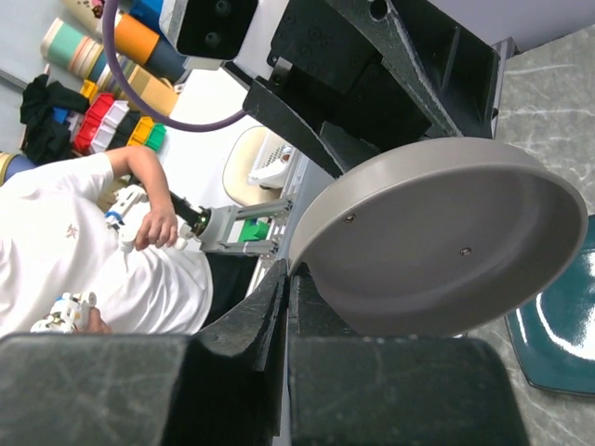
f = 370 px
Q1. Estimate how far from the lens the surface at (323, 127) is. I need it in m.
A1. The depth is 0.195 metres.

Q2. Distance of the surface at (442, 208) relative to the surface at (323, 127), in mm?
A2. Estimated: 82 millimetres.

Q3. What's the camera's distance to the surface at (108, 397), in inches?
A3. Looks like 1.2 inches.

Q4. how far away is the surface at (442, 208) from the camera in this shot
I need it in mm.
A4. Depth: 142 millimetres.

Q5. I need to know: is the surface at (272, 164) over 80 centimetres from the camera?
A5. yes

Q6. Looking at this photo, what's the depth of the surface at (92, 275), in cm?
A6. Somewhere near 97.3 centimetres.

